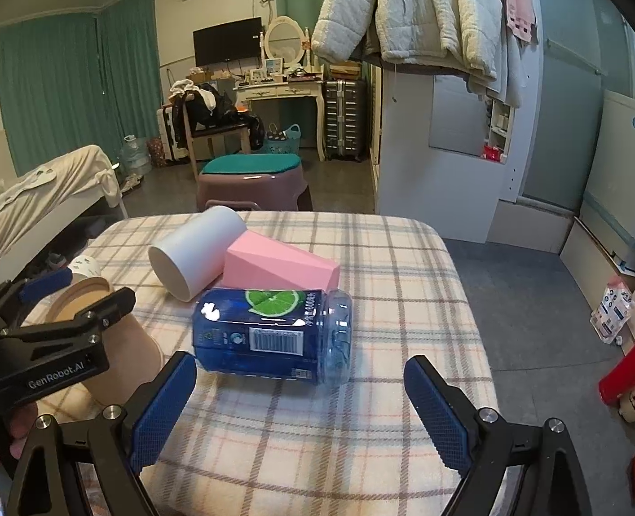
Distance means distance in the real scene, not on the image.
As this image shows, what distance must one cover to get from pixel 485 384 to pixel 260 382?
0.190 metres

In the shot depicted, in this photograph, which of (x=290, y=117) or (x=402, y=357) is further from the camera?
(x=290, y=117)

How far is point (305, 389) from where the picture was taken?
7.64 inches

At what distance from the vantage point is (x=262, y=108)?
7.318 ft

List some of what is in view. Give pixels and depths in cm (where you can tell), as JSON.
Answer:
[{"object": "small table", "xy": [347, 462], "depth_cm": 14.6}, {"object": "blue transparent cup", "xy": [273, 337]}]

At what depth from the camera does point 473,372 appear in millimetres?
196

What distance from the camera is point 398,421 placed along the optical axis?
6.65 inches

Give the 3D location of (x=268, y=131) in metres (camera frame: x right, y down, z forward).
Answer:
(-0.349, -0.948, 1.888)

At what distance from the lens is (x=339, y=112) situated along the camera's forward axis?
6.563ft

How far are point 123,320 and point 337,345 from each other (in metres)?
0.154

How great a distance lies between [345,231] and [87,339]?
0.323m

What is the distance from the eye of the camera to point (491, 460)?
1.81 inches

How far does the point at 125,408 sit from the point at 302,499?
0.134 m

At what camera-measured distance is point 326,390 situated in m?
0.193

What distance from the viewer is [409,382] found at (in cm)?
10.0

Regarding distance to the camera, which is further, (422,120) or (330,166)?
(330,166)

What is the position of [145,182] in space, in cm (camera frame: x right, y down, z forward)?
(-160.8, -75.3, 219.1)

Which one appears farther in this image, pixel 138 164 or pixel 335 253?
pixel 138 164
